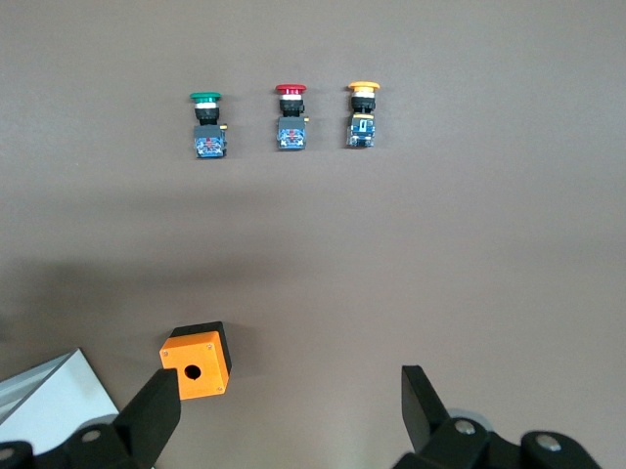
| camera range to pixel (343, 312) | 0.556 m |
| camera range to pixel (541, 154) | 0.514 m |
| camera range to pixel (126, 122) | 0.480 m |
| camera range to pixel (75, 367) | 0.522 m |
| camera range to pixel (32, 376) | 0.524 m |
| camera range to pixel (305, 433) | 0.603 m |
